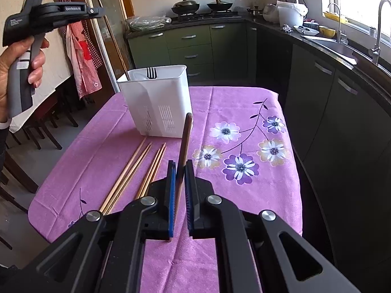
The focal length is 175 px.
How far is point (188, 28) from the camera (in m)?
1.596
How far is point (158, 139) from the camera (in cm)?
42.3
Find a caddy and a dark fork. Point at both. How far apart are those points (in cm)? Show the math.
Caddy: at (158, 102), depth ≈ 35.2 cm
Dark fork: at (151, 72), depth ≈ 37.7 cm
Offset across the image ≈ 7.5 cm
Depth offset = 37.7 - 35.2 = 2.5 cm
Straight-line distance = sqrt(offset across the image^2 + depth offset^2) = sqrt(7.5^2 + 2.5^2) = 7.9 cm
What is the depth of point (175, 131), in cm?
40.1
